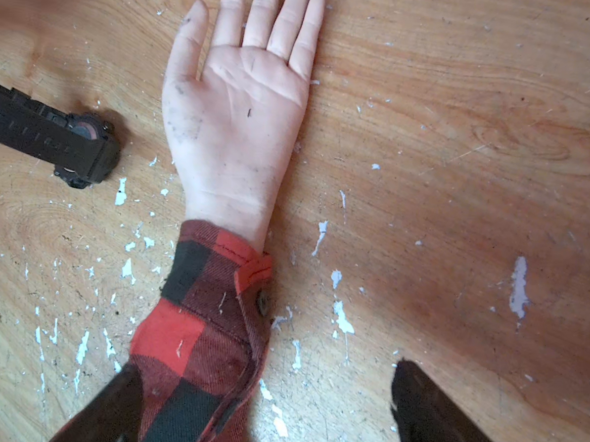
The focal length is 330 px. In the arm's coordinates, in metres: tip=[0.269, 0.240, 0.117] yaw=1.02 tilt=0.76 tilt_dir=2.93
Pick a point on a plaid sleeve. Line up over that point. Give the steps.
Plaid sleeve: pixel (201, 340)
Spot straight below the gripper: (323, 332)
Gap right in the image ≈ -0.051 m
Gap up in the image ≈ 0.001 m
Image right, in the arm's axes = (cos(yaw), sin(yaw)) = (cos(1.02), sin(1.02)) = (0.523, 0.852)
Image up, in the arm's axes = (-sin(yaw), cos(yaw)) = (-0.852, 0.523)
Move = gap right × image right + gap up × image up = -0.051 × (0.523, 0.852) + 0.001 × (-0.852, 0.523) = (-0.028, -0.043) m
Goal = tip + move = (0.269, 0.240) + (-0.028, -0.043) = (0.241, 0.197) m
Distance to move = √((-0.028)² + (-0.043)²) = 0.051 m
Lined up before the move (within 0.02 m)? 0.051 ≥ 0.02, so no
